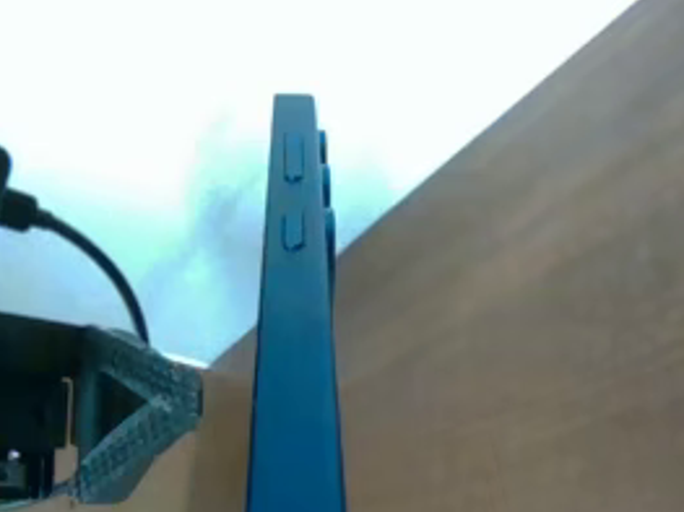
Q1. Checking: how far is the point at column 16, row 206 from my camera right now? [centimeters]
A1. about 31.5 cm

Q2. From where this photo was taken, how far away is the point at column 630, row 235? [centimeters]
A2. about 46.6 cm

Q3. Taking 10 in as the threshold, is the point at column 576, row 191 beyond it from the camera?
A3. yes

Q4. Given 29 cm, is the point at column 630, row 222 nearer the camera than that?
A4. no

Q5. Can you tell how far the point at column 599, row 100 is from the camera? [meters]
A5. about 0.533 m

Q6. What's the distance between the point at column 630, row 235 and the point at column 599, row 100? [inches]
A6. about 4.2 in

